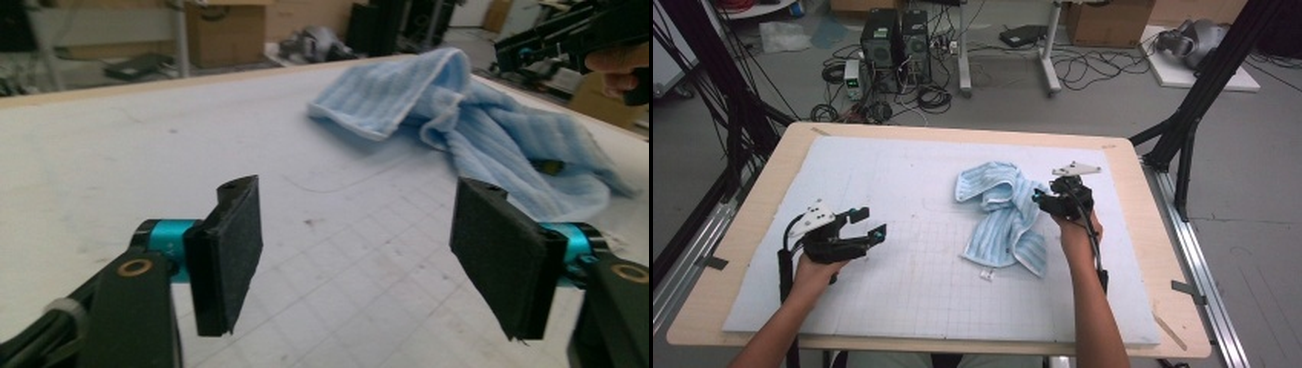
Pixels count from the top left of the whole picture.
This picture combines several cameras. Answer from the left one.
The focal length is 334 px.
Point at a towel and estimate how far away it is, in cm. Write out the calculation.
Pixel: (459, 121)
Opposite edges: (353, 68), (631, 196)
Apparent span = √((631 - 353)² + (196 - 68)²) = 306 px
Actual span ≈ 29.6 cm
Distance = focal length · actual span / apparent span = 334 · 29.6 / 306 = 32.3 cm
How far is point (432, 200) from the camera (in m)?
0.258
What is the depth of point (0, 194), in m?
0.198
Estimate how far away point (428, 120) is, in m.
0.346
